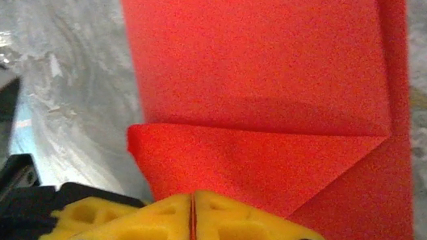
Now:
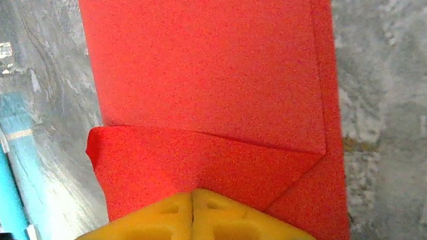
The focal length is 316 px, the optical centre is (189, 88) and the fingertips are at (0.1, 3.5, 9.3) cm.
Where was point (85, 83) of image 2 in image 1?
[124, 63]
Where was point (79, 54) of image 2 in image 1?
[119, 34]
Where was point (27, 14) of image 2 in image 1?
out of view
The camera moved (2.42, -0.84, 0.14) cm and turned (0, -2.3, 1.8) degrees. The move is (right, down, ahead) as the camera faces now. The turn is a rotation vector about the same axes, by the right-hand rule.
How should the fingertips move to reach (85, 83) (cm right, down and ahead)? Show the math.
In image 1: (124, 63)
Lens distortion: small
Without the rotation = (124, 63) rotated by (0, 2.3, -1.8) degrees = (136, 65)
Shift in x = 136 - 85 = 51 px
Pixels from centre = 136 - 189 = -53 px
Depth = (focal length × move right - pixels from centre × move ahead) / shift = (316 × 2.42 - (-53) × 0.14) / 51 = (764.72 - (-7.42)) / 51 = 772.14 / 51 = 15.1 cm
Right of the camera = (x - centre x) × depth / focal length = (85 - 189) × 15.1 / 316 = -5.0 cm
Down from the camera = (y - centre y) × depth / focal length = (83 - 88) × 15.1 / 316 = -0.2 cm
From the fingertips = (right, down, depth) - fingertips = (-5.0, -0.2, 15.1) - (0.1, 3.5, 9.3) = (-5.1, -3.7, 5.8) cm
Between the fingers? no
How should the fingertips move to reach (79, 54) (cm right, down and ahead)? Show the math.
In image 1: (119, 34)
Lens distortion: small
Without the rotation = (119, 34) rotated by (0, 2.3, -1.8) degrees = (131, 36)
Shift in x = 131 - 79 = 52 px
Pixels from centre = 131 - 189 = -58 px
Depth = (focal length × move right - pixels from centre × move ahead) / shift = (316 × 2.42 - (-58) × 0.14) / 52 = (764.72 - (-8.12)) / 52 = 772.84 / 52 = 14.9 cm
Right of the camera = (x - centre x) × depth / focal length = (79 - 189) × 14.9 / 316 = -5.2 cm
Down from the camera = (y - centre y) × depth / focal length = (54 - 88) × 14.9 / 316 = -1.6 cm
From the fingertips = (right, down, depth) - fingertips = (-5.2, -1.6, 14.9) - (0.1, 3.5, 9.3) = (-5.3, -5.1, 5.6) cm
Between the fingers? no
